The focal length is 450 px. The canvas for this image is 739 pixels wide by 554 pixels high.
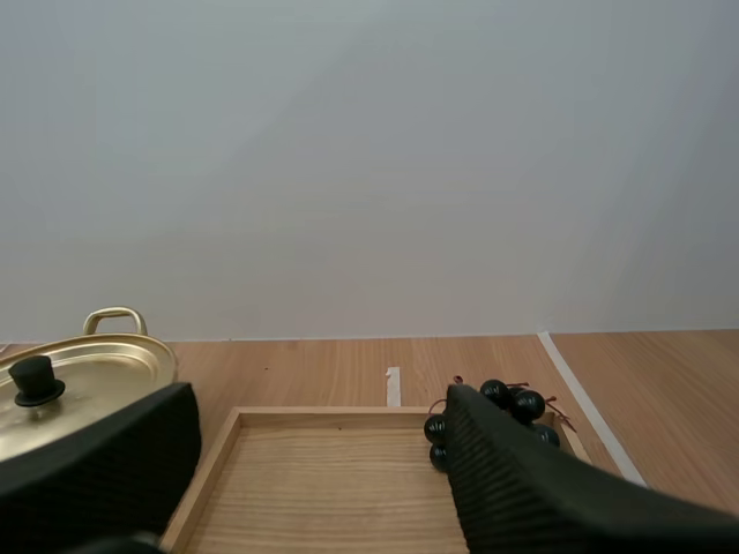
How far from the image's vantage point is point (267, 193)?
0.44 metres

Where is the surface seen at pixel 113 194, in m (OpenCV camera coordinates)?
(-0.261, -0.088, 0.447)

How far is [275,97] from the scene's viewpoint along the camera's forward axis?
1.333ft

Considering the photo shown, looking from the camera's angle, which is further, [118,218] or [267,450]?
[118,218]

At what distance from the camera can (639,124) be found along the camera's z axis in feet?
1.33

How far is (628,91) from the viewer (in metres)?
0.40

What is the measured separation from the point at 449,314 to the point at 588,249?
15.5 cm

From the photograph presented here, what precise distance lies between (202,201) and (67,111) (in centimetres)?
14.3

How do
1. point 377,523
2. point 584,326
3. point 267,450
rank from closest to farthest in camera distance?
1. point 377,523
2. point 267,450
3. point 584,326

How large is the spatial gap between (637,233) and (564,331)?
12.6 cm

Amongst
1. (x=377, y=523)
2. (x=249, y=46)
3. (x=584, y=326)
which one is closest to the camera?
(x=377, y=523)

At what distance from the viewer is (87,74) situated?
1.312ft

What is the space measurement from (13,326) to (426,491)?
51.4cm

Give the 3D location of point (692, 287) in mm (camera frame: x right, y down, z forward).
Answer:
(335, 7, 464)

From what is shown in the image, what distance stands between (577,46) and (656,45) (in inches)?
2.62

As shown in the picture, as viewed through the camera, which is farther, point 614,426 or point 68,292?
point 68,292

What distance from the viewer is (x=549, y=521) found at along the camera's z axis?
0.201ft

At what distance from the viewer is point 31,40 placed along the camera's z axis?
39.0 cm

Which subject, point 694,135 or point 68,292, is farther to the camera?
point 68,292

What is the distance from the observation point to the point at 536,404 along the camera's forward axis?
0.966ft

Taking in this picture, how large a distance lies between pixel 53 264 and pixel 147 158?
17.1cm

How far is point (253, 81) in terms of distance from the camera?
40.1 centimetres

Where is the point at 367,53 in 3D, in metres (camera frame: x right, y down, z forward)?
(-0.004, -0.200, 0.390)
